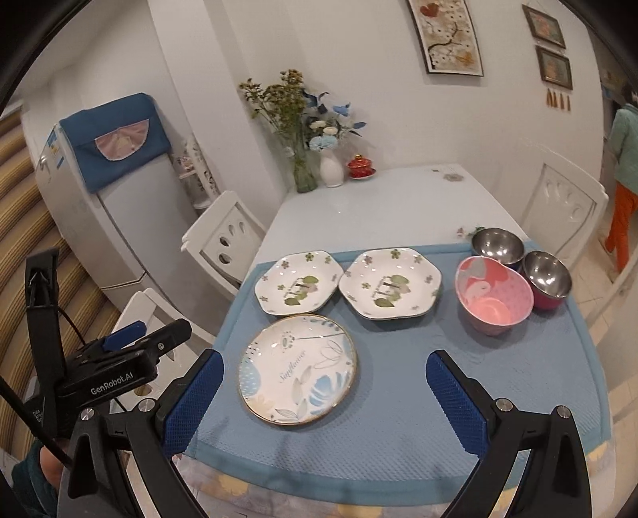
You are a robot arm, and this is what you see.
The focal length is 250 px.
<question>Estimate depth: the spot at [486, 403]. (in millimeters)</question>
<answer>59 millimeters from the camera.</answer>
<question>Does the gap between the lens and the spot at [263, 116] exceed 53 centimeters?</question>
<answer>yes</answer>
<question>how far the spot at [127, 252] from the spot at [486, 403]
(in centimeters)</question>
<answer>About 111 centimeters apart.</answer>
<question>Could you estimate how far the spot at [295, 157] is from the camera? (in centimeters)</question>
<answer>Roughly 94 centimeters from the viewpoint.</answer>
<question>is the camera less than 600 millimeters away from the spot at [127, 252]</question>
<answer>no</answer>
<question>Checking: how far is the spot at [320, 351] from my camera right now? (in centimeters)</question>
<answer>I'd say 39 centimeters.</answer>
